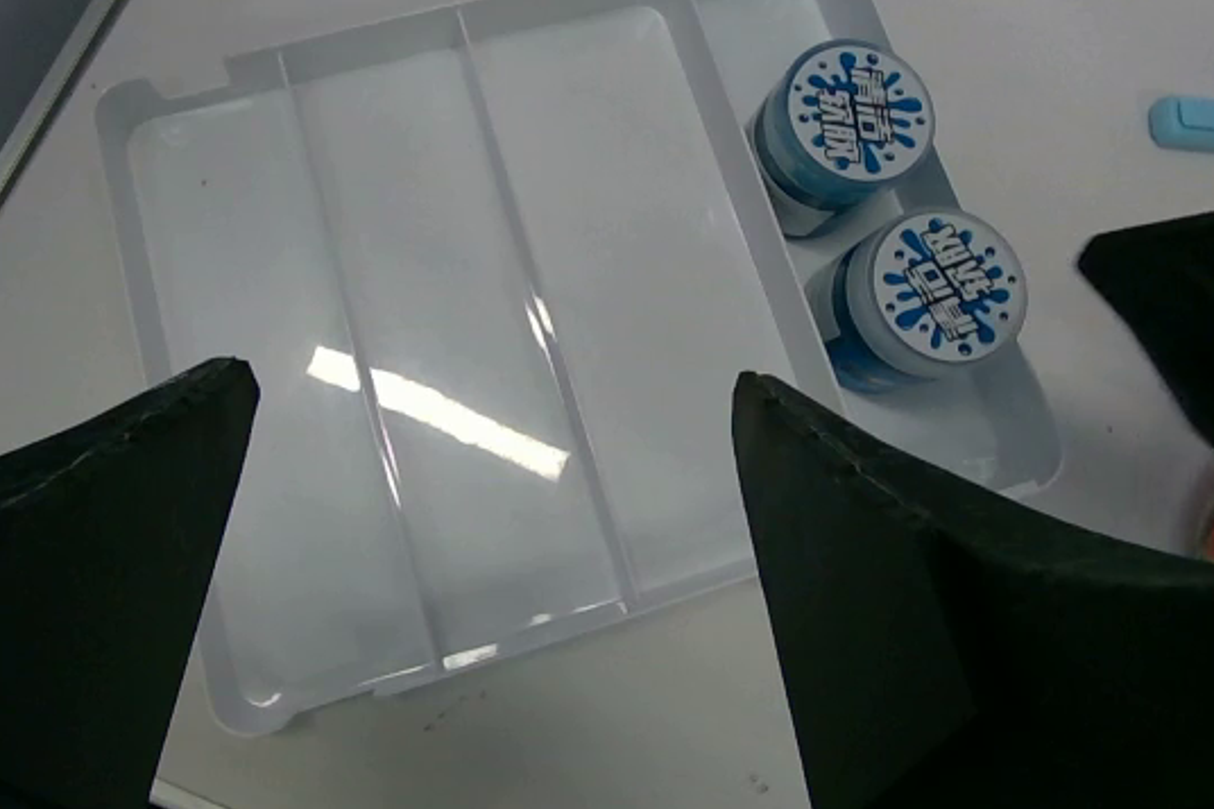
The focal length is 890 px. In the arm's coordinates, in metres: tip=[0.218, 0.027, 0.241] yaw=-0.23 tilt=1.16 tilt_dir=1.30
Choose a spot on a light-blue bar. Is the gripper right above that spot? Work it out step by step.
Light-blue bar: at (1203, 121)
Going straight down, the gripper lands at: (458, 479)
Error right in the picture ≈ 0.357 m
Error up in the picture ≈ 0.172 m
Picture right, in the arm's axes = (cos(yaw), sin(yaw)) = (cos(-0.23), sin(-0.23)) = (0.974, -0.228)
Picture up, in the arm's axes = (-sin(yaw), cos(yaw)) = (0.228, 0.974)
Move = error right × picture right + error up × picture up = 0.357 × (0.974, -0.228) + 0.172 × (0.228, 0.974) = (0.387, 0.086) m
New position = tip + move = (0.218, 0.027) + (0.387, 0.086) = (0.605, 0.113) m
Distance to move = √(0.387² + 0.086²) = 0.396 m
Lined up (within 0.02 m)? 0.396 ≥ 0.02, so no
